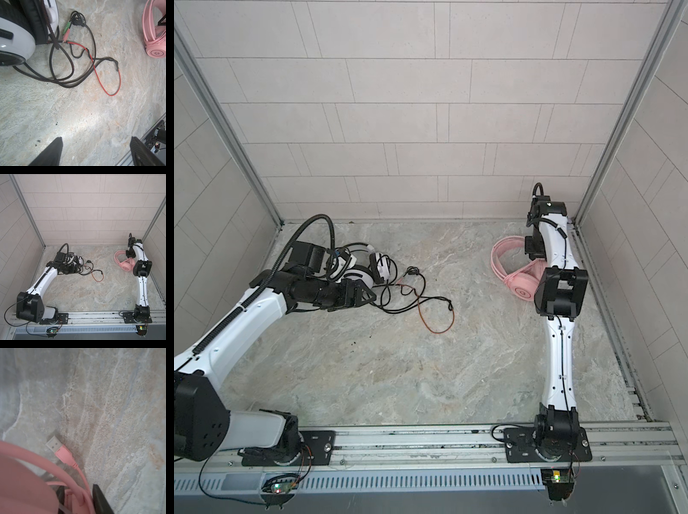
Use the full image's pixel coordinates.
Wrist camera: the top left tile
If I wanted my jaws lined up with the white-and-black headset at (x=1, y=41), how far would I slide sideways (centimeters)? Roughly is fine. left by 11 cm
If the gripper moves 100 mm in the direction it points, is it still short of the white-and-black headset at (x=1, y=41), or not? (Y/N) N
